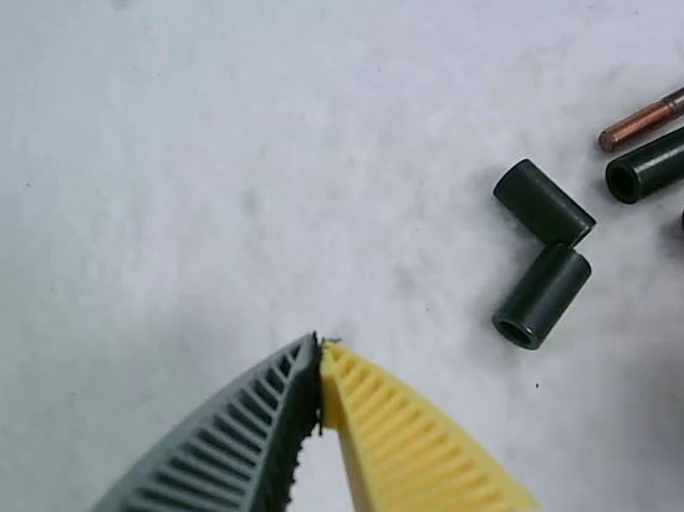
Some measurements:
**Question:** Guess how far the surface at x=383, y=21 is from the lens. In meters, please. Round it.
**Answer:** approximately 0.25 m

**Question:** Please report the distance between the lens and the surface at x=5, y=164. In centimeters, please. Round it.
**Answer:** approximately 23 cm

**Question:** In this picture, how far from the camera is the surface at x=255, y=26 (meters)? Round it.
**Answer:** approximately 0.25 m

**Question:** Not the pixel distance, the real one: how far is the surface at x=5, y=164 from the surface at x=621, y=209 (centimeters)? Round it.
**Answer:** approximately 24 cm

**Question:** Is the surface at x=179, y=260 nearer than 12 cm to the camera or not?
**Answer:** no

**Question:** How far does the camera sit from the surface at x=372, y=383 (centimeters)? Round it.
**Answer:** approximately 12 cm

